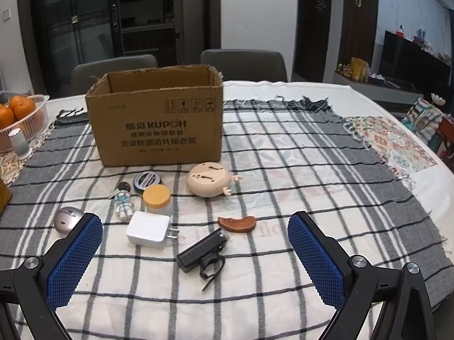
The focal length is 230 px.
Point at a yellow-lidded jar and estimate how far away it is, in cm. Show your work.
Position in the image: (157, 196)
Edge pixels: (143, 200), (171, 200)
Size in pixels = 171 − 143 = 28 px
True size ≈ 3.9 cm
Distance = focal length × true size ÷ size in pixels = 230 × 3.9 ÷ 28 = 32.0 cm
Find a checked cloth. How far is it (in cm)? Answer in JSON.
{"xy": [135, 313], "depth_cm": 20.1}
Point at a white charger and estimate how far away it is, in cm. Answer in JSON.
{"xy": [149, 229], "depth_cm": 27.8}
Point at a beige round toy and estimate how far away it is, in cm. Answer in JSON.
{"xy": [208, 180], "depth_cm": 33.6}
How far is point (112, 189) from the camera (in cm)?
37.1
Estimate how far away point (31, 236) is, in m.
0.276
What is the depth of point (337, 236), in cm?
26.8
